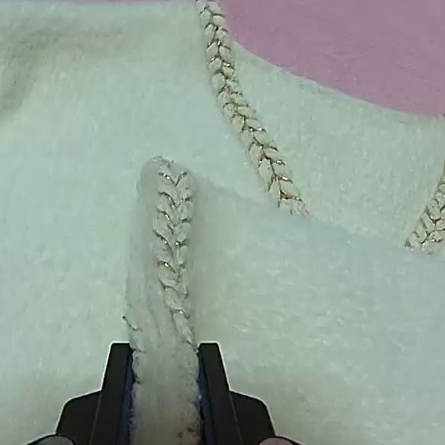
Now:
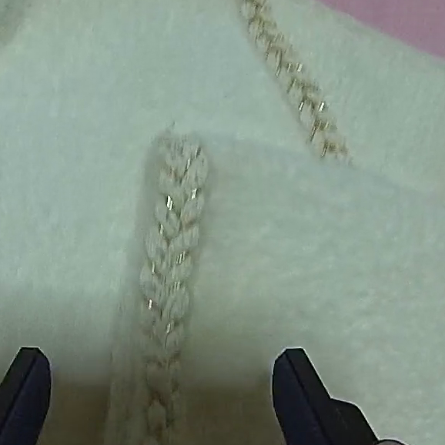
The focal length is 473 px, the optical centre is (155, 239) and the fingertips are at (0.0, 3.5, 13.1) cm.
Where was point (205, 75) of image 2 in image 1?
[177, 139]
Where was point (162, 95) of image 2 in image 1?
[140, 155]
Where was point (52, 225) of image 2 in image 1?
[45, 259]
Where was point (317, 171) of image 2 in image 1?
[275, 214]
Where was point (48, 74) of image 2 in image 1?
[48, 138]
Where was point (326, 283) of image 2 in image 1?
[290, 302]
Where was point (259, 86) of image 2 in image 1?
[224, 146]
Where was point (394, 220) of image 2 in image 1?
[344, 257]
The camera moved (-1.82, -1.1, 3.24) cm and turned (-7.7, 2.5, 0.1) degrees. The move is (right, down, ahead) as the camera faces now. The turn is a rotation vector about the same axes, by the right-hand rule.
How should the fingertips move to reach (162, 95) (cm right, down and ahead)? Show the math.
In image 1: (140, 155)
Lens distortion: small
Without the rotation = (140, 155) rotated by (7.7, -2.5, -0.1) degrees = (118, 87)
Disparity in x = 118 − 162 = -44 px
Pixels from centre = 118 − 155 = -37 px
Depth = (focal length × move right − pixels from centre × move ahead) / disparity = (473 × (-1.82) − (-37) × 3.24) / (-44) = (-860.86 − (-119.88)) / (-44) = -740.98 / (-44) = 16.8 cm
Right of the camera ≈ 0.3 cm
Down from the camera ≈ -5.3 cm
From the fingertips = (right, down, depth) − fingertips = (0.3, -5.3, 16.8) − (0.0, 3.5, 13.1) = (0.3, -8.8, 3.7) cm
If I closed now, would that point be between the fingertips? no
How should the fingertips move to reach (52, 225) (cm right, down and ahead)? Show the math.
In image 1: (45, 259)
Lens distortion: too large to triangulate
Estimated depth ≈ 13.8 cm
Right of the camera = (x − centre x) × depth / focal length = (52 − 155) × 13.8 / 473 = -3.0 cm
Down from the camera = (y − centre y) × depth / focal length = (225 − 239) × 13.8 / 473 = -0.4 cm
From the fingertips = (right, down, depth) − fingertips = (-3.0, -0.4, 13.8) − (0.0, 3.5, 13.1) = (-3.0, -3.9, 0.7) cm
If I closed now, would that point be between the fingertips? no
